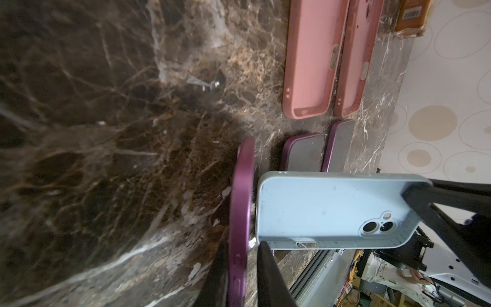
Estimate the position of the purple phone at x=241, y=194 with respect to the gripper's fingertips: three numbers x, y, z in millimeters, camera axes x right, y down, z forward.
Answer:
[0, -36, -29]
